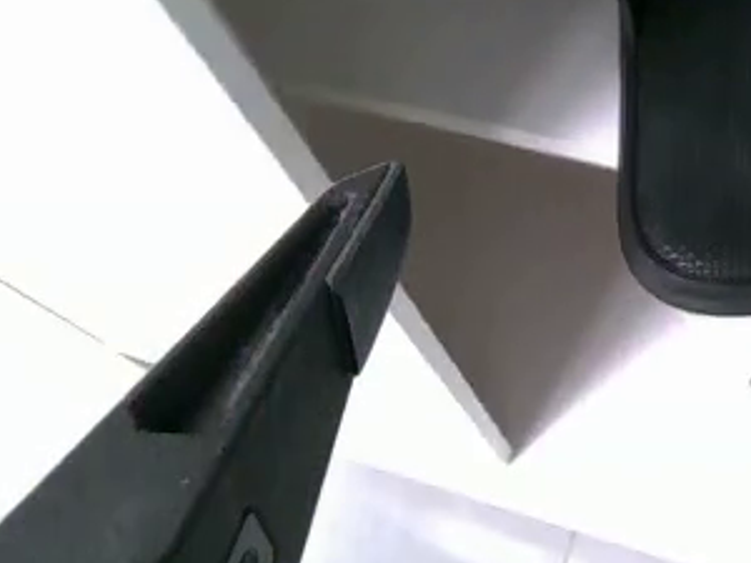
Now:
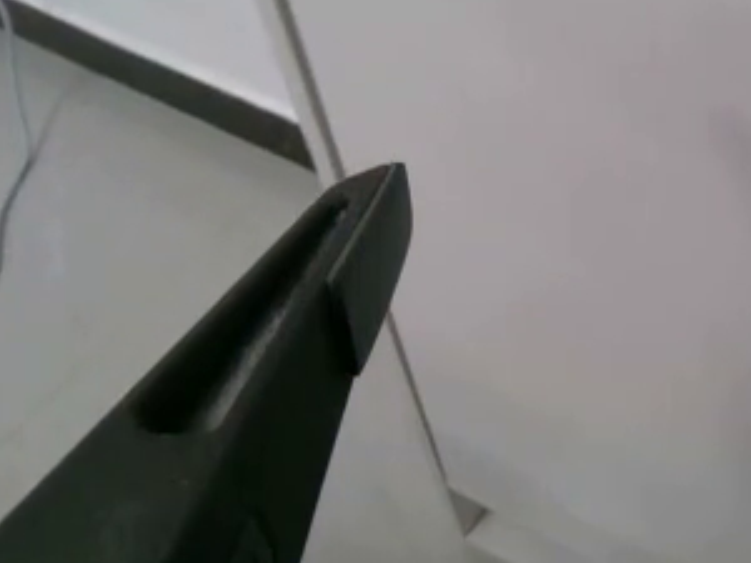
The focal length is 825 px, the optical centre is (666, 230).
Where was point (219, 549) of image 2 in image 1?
on the gripper
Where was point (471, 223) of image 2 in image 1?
out of view
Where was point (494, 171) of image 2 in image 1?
out of view
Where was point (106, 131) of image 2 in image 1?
out of view
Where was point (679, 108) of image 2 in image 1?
out of view
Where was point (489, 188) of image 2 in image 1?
out of view
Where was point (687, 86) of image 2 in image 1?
out of view
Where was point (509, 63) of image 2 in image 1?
out of view
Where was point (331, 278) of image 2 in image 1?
on the gripper
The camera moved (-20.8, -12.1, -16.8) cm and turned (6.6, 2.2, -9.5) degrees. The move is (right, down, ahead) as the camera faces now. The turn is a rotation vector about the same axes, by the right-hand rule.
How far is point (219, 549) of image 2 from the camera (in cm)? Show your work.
In image 1: it moves with the camera, so can't triangulate
Depth ≈ 7.3 cm
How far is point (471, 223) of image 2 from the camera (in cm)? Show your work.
In image 1: out of view, so can't triangulate
Depth ≈ 35.3 cm
